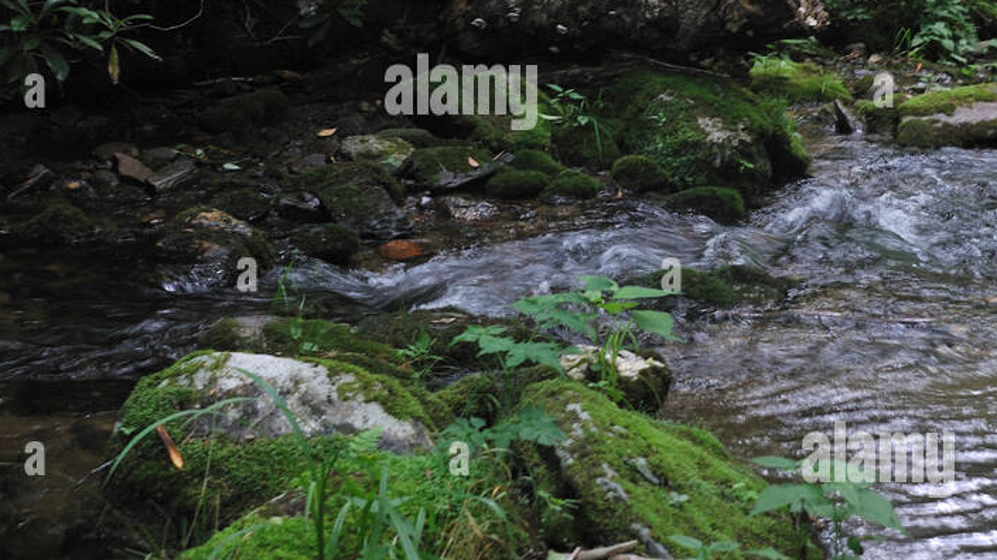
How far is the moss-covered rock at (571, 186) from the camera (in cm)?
607.8
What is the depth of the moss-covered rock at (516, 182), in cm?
610.9
